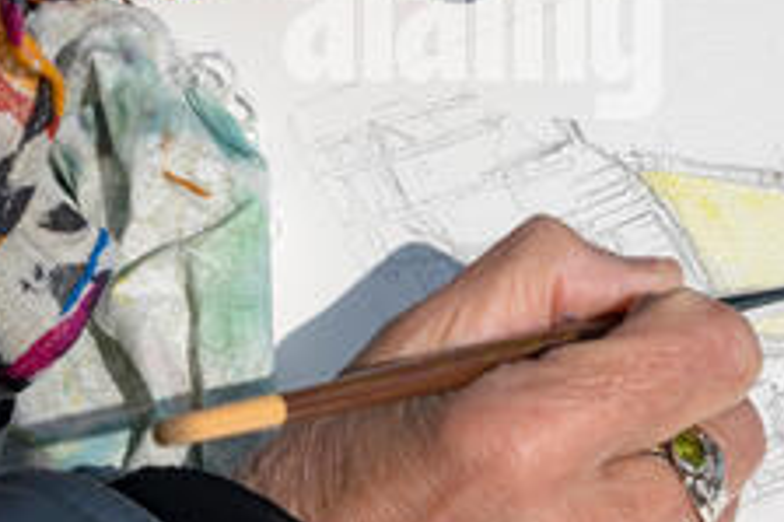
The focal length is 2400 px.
Tell me how far into the scene the green gemstone ring seen at 698,471 sits, measured from the camera. (in centimeters) A rough figure will do. Answer in JSON.
Answer:
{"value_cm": 54}
What's the camera depth reading for the paintbrush seen at 435,373 (centimeters)? A rough figure will do. Answer in JSON.
Answer:
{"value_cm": 53}
How far apart are the paintbrush seen at 435,373 and the green gemstone ring seen at 698,471 in real space, point to point (centimeters)? A rough figure will do. Answer in JSON.
Answer:
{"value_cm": 7}
Given pixel 586,516 and pixel 99,218, return the one closer to the camera. Answer in JSON.
Answer:
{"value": "pixel 586,516"}
